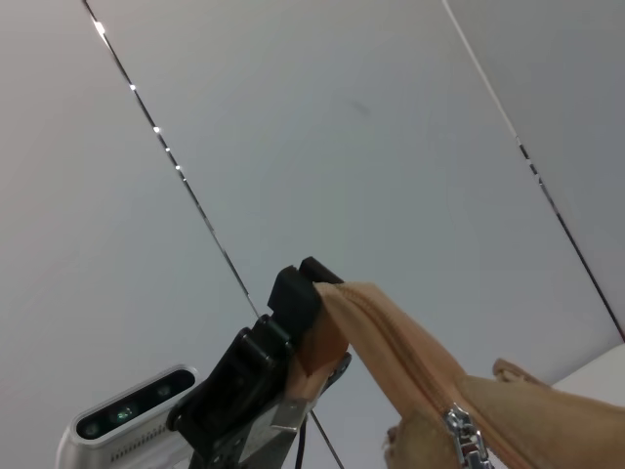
Guess how far point (348, 268) is from the lens. 750 mm
From the camera's point of view, which is nearer: point (571, 58) or point (388, 167)? Point (571, 58)
Determine the distance from point (223, 264) to point (543, 265). 417 mm
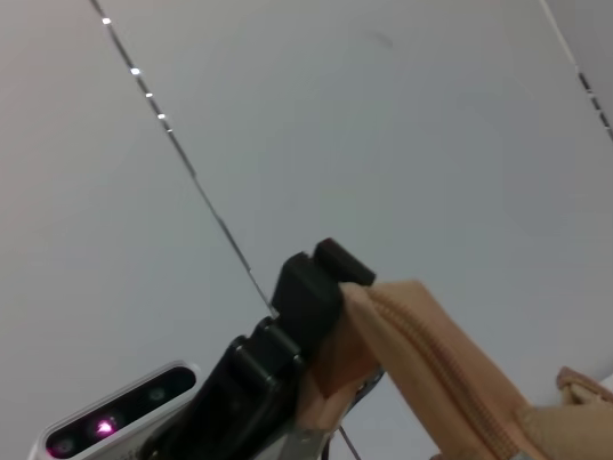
Guess how far point (33, 219) is from the lens. 690 mm
Determine the distance from point (155, 220) to point (491, 16). 412 mm
